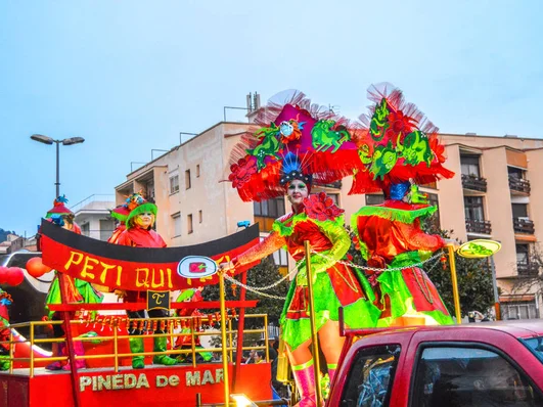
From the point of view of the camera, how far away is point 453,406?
3.22 m

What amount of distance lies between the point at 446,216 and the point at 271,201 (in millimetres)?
9960

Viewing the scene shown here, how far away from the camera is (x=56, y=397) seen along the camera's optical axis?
769 cm

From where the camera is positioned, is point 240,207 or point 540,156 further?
point 540,156

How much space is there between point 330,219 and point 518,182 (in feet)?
122

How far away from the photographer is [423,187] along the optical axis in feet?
121

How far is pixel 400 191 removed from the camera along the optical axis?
283 inches

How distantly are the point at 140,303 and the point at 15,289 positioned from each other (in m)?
5.83

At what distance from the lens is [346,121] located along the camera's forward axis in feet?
25.5

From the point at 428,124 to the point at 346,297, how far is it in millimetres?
1955

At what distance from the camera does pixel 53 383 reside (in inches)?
303

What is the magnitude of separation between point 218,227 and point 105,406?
2516cm

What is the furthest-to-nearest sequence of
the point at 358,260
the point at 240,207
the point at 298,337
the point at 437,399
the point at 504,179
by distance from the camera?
the point at 504,179
the point at 240,207
the point at 358,260
the point at 298,337
the point at 437,399

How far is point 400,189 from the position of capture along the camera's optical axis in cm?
720

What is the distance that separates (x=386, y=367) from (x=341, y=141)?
4217 millimetres

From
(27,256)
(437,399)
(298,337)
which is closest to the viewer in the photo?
(437,399)

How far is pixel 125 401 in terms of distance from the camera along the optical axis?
7986mm

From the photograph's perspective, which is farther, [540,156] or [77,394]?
[540,156]

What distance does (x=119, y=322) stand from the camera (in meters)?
8.34

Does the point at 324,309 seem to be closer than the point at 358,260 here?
Yes

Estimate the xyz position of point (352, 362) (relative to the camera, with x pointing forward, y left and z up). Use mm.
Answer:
(3882, -421, -828)

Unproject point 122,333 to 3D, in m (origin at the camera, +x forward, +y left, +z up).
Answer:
(9.49, 1.89, -1.65)

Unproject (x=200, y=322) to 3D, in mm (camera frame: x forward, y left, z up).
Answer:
(8918, 842, -1421)
